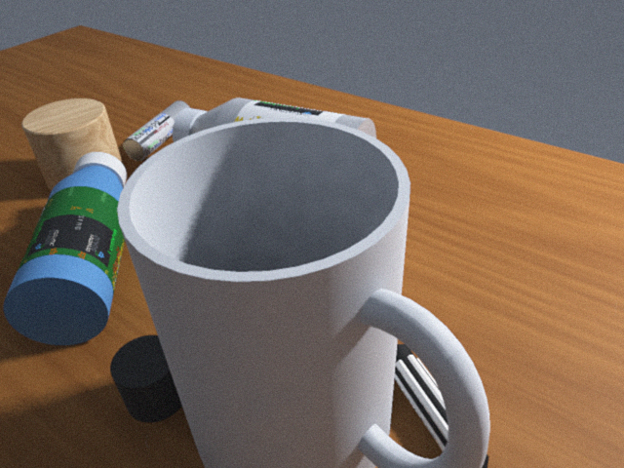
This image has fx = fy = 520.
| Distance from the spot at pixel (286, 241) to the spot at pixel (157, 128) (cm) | 22 |
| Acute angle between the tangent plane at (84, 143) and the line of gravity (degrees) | 0 |
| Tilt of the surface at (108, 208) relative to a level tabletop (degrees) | 54 |
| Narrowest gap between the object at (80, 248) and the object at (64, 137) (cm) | 1 |
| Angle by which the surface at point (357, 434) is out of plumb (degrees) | 1 |
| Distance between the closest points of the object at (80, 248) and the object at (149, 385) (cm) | 3 |
